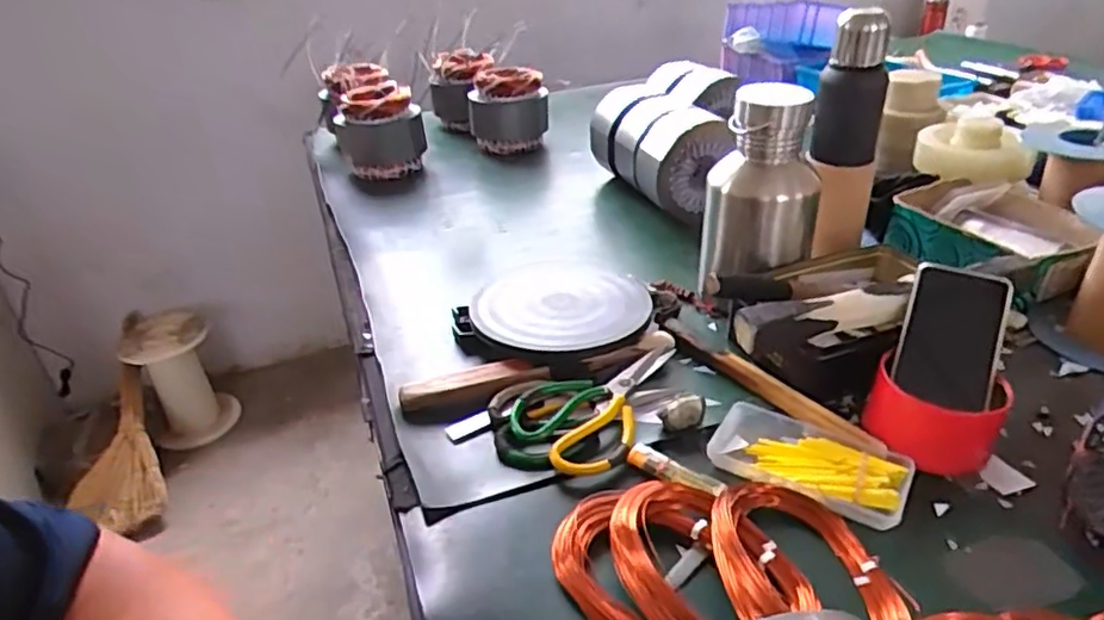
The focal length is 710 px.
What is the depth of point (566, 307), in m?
0.763
